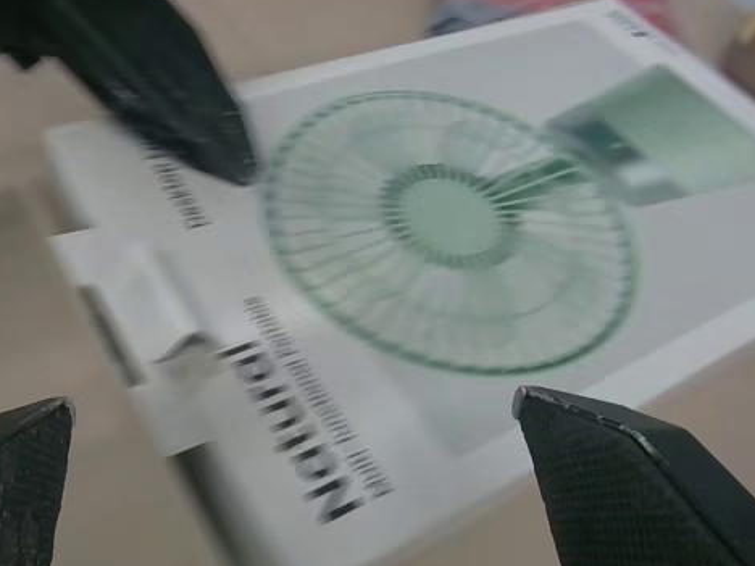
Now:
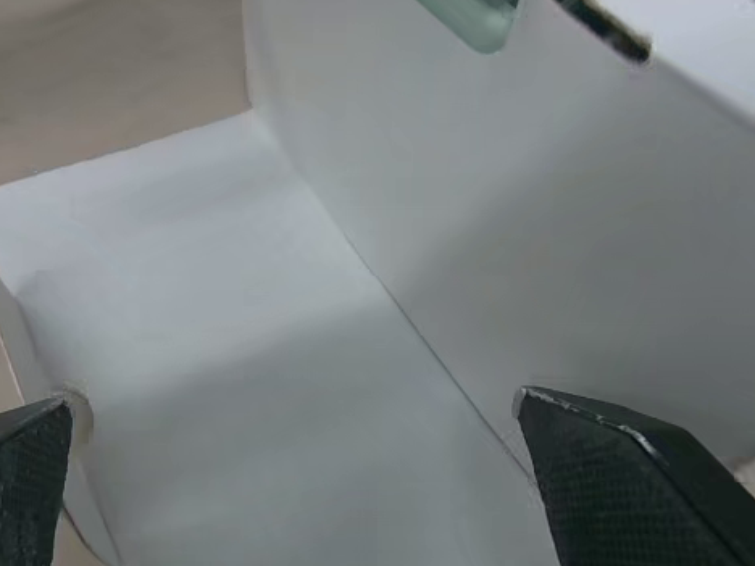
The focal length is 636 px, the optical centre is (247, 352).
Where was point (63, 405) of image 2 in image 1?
on the gripper
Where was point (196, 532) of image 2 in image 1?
out of view
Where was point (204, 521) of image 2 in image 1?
out of view
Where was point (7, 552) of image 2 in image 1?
on the gripper
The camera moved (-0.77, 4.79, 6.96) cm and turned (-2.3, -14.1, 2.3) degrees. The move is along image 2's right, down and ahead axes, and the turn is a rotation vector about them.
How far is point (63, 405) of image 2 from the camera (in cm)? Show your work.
In image 1: it moves with the camera, so can't triangulate
Depth by eye ≈ 9.7 cm
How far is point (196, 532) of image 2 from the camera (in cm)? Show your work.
In image 1: out of view, so can't triangulate
Depth by eye ≈ 12.2 cm
